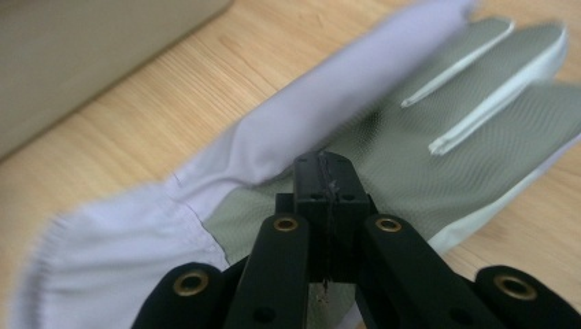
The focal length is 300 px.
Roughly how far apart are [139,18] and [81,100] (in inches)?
2.51

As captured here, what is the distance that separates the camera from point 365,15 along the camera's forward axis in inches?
8.65

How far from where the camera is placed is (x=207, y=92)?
0.194m

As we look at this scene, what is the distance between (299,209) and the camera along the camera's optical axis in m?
0.080

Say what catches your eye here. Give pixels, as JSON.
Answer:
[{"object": "palm", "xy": [411, 137]}]

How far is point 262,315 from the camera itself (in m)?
0.050

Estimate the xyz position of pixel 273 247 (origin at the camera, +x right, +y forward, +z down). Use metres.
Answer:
(-0.003, 0.065, 0.018)

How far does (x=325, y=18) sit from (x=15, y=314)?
242 mm

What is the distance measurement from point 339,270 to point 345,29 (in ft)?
0.609

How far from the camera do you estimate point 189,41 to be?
0.707ft

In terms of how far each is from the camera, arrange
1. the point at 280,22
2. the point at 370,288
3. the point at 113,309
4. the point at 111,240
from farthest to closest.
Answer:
the point at 280,22 → the point at 111,240 → the point at 113,309 → the point at 370,288

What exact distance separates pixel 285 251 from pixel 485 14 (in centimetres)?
24.6

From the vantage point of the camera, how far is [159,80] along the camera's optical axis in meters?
0.201

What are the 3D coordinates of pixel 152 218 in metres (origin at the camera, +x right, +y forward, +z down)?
(-0.065, 0.142, 0.026)

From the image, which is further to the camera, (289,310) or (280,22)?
(280,22)

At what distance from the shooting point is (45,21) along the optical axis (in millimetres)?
146

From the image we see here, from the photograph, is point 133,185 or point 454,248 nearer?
point 454,248

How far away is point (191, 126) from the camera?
0.183m
